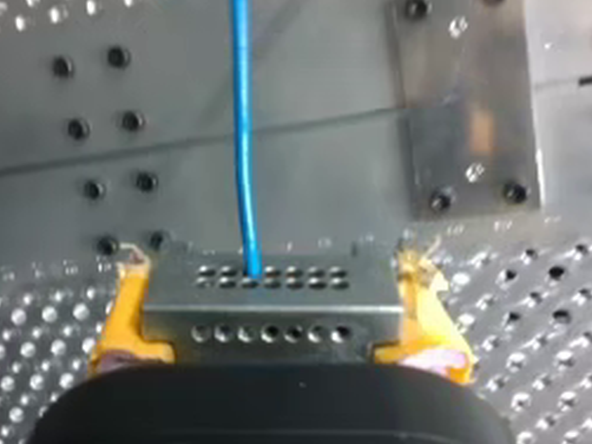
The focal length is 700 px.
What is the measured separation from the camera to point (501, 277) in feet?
1.055

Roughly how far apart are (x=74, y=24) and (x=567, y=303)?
0.859 ft

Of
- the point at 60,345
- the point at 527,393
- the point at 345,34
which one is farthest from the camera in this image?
the point at 60,345

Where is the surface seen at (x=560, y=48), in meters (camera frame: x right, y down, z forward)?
(0.105, -0.069, 0.291)

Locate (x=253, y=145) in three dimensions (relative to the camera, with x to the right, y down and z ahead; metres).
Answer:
(-0.020, -0.036, 0.333)

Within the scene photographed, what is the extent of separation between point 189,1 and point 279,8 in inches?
1.67

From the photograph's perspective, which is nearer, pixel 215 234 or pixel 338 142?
pixel 338 142

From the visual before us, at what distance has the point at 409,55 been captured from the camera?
11.90 inches

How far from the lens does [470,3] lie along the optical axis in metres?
0.291

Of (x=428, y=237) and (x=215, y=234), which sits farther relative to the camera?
(x=215, y=234)

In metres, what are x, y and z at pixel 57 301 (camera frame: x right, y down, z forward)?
(-0.132, 0.044, 0.384)

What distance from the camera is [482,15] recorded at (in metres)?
0.291

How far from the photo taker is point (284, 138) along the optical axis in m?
0.329

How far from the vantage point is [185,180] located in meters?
0.347

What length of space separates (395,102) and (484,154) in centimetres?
4.4

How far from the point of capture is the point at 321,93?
0.319 m

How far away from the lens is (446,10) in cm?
29.4

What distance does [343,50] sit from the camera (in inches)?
12.31

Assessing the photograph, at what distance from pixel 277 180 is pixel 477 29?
109mm

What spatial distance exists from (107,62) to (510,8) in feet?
0.601

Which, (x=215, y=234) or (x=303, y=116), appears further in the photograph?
(x=215, y=234)

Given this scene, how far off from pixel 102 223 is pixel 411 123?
166 mm

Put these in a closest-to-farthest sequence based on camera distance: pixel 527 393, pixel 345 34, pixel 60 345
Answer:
pixel 345 34
pixel 527 393
pixel 60 345
